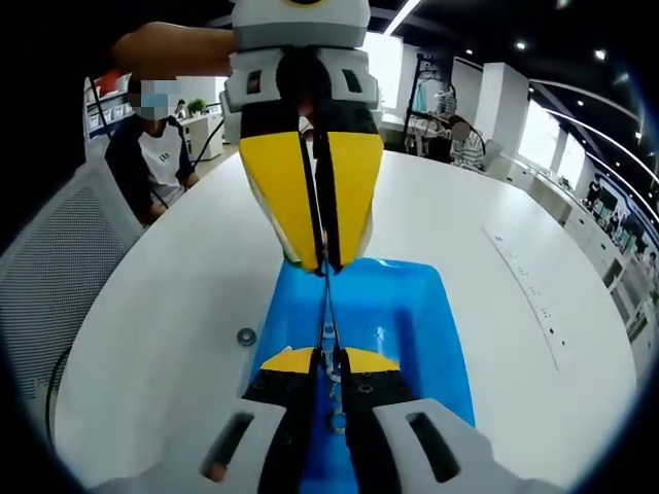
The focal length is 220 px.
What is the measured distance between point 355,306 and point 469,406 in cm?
12.6

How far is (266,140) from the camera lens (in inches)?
2.48

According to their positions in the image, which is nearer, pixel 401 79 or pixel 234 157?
pixel 234 157

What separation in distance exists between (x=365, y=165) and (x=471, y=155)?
2.19 m

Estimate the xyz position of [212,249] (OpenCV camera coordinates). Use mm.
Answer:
(-142, -2, 235)

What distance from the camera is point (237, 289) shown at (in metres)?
0.20

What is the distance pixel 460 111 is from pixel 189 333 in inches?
188.61

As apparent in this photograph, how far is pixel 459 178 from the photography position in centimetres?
56.3

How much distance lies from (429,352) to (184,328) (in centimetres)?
20.4

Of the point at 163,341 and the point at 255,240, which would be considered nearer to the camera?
the point at 163,341

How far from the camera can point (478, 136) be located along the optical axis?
1.46 metres

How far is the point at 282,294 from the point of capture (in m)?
0.14

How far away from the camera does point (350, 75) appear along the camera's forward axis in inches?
3.27

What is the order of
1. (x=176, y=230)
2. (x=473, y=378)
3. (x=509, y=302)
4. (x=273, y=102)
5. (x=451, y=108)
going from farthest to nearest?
(x=451, y=108)
(x=176, y=230)
(x=509, y=302)
(x=473, y=378)
(x=273, y=102)

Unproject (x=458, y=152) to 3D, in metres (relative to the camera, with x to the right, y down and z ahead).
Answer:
(1.251, -0.967, 1.705)

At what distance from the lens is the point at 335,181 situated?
2.61 inches

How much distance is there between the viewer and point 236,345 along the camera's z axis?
15.2 cm
